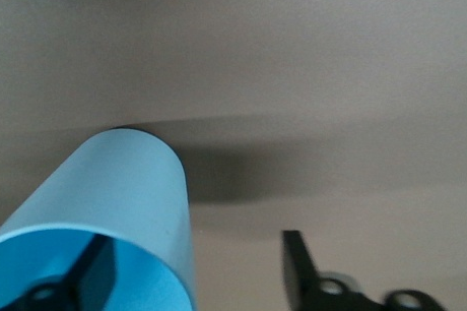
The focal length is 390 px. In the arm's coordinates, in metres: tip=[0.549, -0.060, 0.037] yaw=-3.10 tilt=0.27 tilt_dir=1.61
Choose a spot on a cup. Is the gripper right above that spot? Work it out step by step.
Cup: pixel (116, 192)
Where the gripper would land: (199, 244)
Gap right in the picture ≈ -0.028 m
Gap up in the picture ≈ 0.036 m
Picture right, in the arm's axes = (cos(yaw), sin(yaw)) = (cos(-3.10), sin(-3.10)) = (-0.999, -0.042)
Picture up, in the arm's axes = (-sin(yaw), cos(yaw)) = (0.042, -0.999)
Move = gap right × picture right + gap up × picture up = -0.028 × (-0.999, -0.042) + 0.036 × (0.042, -0.999) = (0.029, -0.035) m
New position = tip + move = (0.549, -0.060) + (0.029, -0.035) = (0.578, -0.095) m
Distance to move = √(0.029² + (-0.035)²) = 0.045 m
Lined up (within 0.02 m)? 0.045 ≥ 0.02, so no
